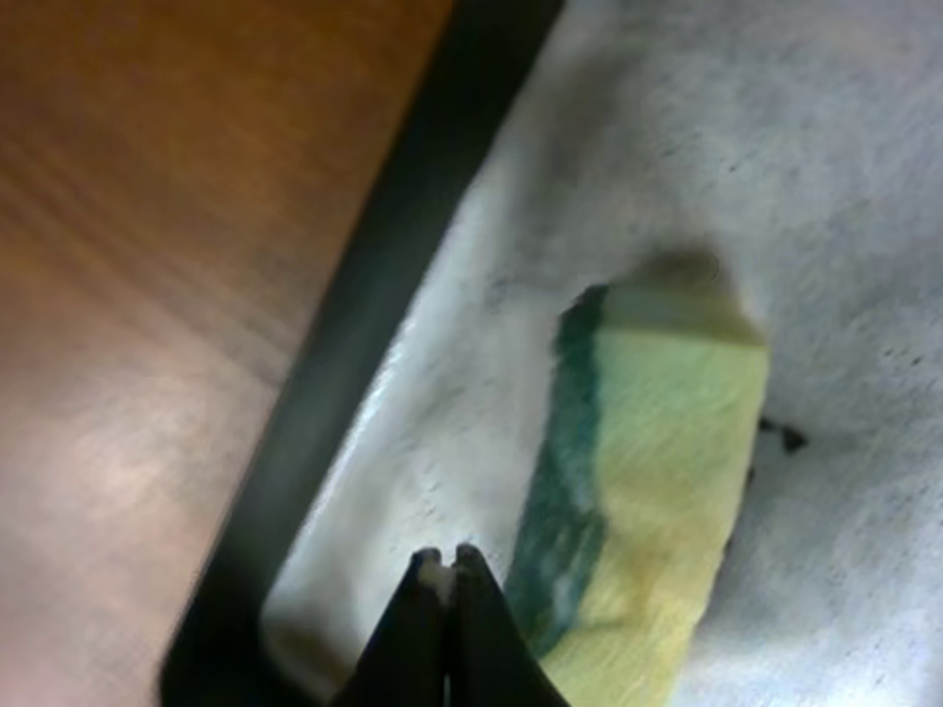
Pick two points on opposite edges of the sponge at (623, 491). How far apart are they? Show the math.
Physical size: about 3.3 cm
Edges: (535, 473), (736, 515)
Size in pixels = sqrt((736 - 535)^2 + (515 - 473)^2) = 205 px
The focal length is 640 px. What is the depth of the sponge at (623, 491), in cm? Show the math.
Depth = focal length * physical size / size in pixels = 640 * 3.3 / 205 = 10.3 cm
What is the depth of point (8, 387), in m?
0.22
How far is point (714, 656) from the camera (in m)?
0.15
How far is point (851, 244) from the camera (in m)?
0.13
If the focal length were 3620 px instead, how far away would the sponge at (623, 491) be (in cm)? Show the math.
Depth = focal length * physical size / size in pixels = 3620 * 3.3 / 205 = 58.3 cm
